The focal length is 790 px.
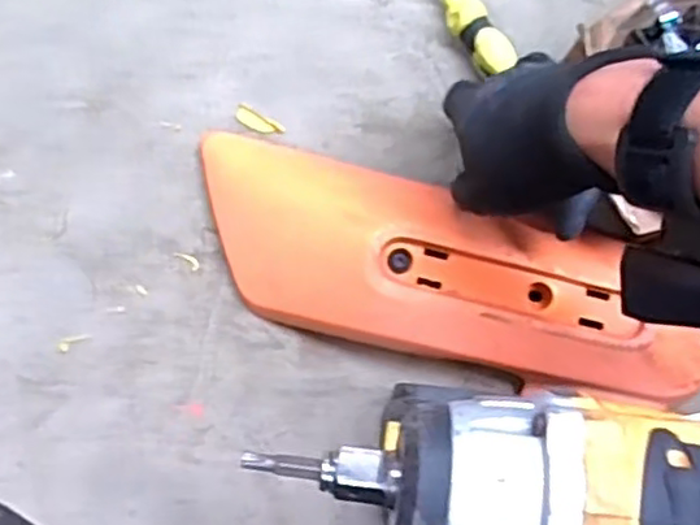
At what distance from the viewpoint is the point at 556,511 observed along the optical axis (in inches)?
8.27

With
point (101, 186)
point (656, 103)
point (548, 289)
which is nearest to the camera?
point (656, 103)

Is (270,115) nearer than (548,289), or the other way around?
(548,289)

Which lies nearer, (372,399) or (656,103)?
(656,103)

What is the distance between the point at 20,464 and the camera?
1.468ft

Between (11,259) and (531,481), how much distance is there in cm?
37.4

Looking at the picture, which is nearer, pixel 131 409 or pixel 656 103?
pixel 656 103

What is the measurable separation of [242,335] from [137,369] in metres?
0.066

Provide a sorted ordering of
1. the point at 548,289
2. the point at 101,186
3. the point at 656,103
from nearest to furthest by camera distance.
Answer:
1. the point at 656,103
2. the point at 548,289
3. the point at 101,186

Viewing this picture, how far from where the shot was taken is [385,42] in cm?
51.8

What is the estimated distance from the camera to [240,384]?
47.4 cm

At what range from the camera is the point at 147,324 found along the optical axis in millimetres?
477

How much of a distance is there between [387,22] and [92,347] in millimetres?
281

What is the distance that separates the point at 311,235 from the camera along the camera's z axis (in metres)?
0.460

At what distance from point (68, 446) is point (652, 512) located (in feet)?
1.150

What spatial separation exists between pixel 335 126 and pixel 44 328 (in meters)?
0.219

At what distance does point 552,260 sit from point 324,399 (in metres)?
0.157

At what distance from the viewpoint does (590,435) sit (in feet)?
0.709

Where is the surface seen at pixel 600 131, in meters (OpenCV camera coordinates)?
(0.096, -0.050, 0.302)

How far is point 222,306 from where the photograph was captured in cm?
48.1

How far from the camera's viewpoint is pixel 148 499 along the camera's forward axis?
0.460m

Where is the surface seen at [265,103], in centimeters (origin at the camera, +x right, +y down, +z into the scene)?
(-5.4, -10.2, 50.4)

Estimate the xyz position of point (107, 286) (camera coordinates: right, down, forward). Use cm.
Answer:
(-15.0, 1.5, 48.1)
